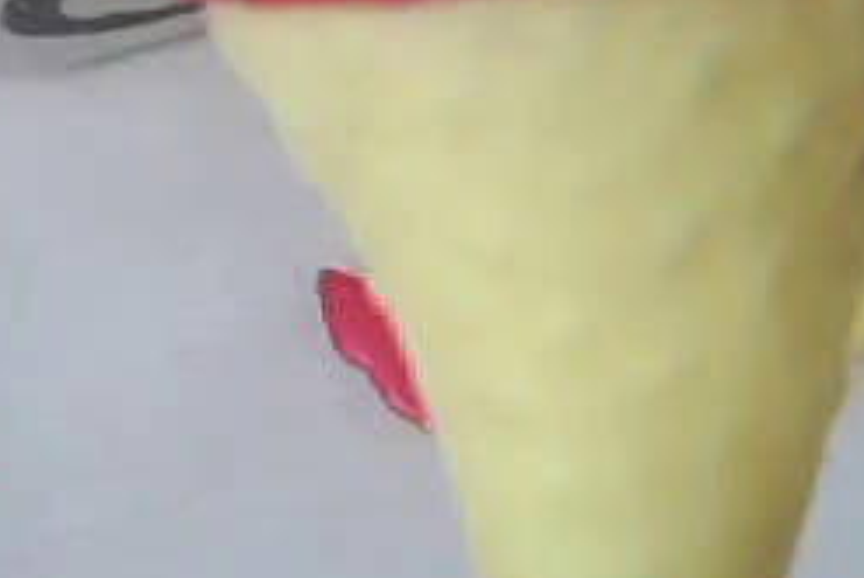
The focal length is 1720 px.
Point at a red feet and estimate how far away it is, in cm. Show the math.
Pixel: (351, 317)
Endpoints: (335, 270), (396, 411)
Size in the image = sqrt((396 - 335)^2 + (411 - 270)^2) = 154 px
Real size ≈ 3.0 cm
Distance = focal length * real size / size in the image = 1720 * 3.0 / 154 = 33.5 cm
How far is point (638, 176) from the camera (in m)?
0.082
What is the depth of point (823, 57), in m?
0.082
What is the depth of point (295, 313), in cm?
34.4
